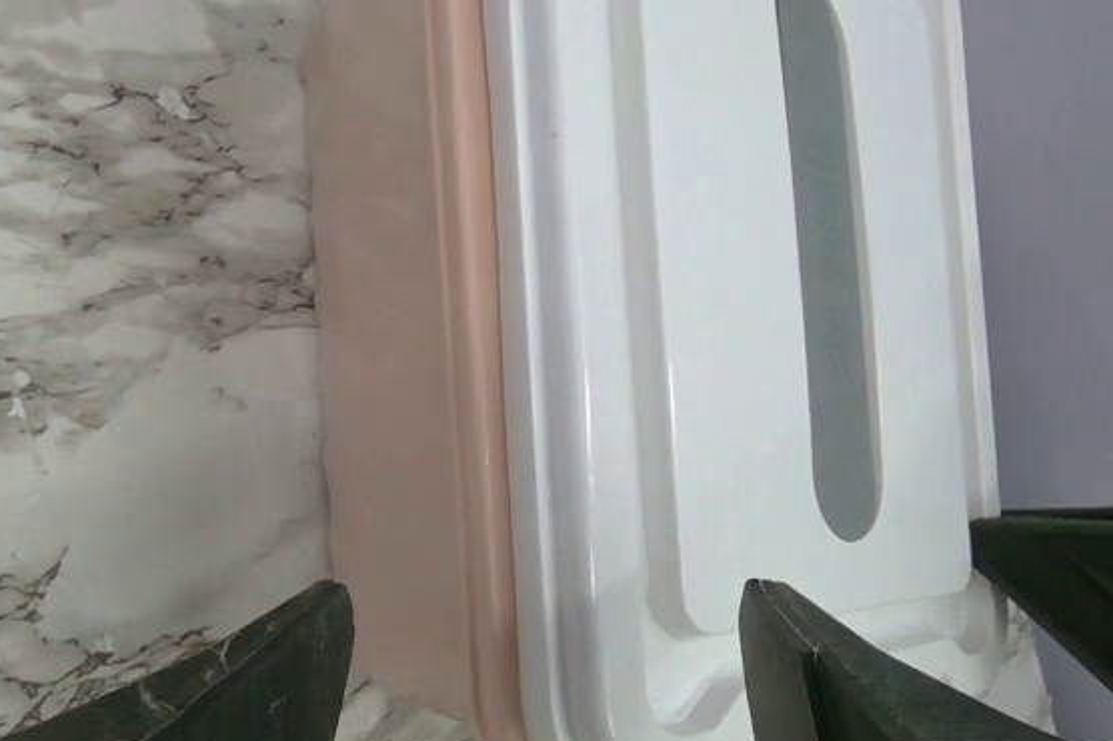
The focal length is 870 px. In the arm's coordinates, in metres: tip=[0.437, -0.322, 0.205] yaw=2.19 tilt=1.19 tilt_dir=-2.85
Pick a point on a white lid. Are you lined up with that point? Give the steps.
White lid: at (677, 341)
Going straight down, the gripper lands at: (217, 633)
Offset right in the image ≈ 0.054 m
Offset up in the image ≈ 0.067 m
Image right, in the arm's axes = (cos(yaw), sin(yaw)) = (cos(2.19), sin(2.19)) = (-0.580, 0.814)
Image up, in the arm's axes = (-sin(yaw), cos(yaw)) = (-0.814, -0.580)
Move = offset right × image right + offset up × image up = 0.054 × (-0.580, 0.814) + 0.067 × (-0.814, -0.580) = (-0.086, 0.005) m
Target = tip + move = (0.437, -0.322) + (-0.086, 0.005) = (0.351, -0.317) m
Length of the move = √((-0.086)² + 0.005²) = 0.086 m
Lined up (within 0.02 m)? 0.086 ≥ 0.02, so no
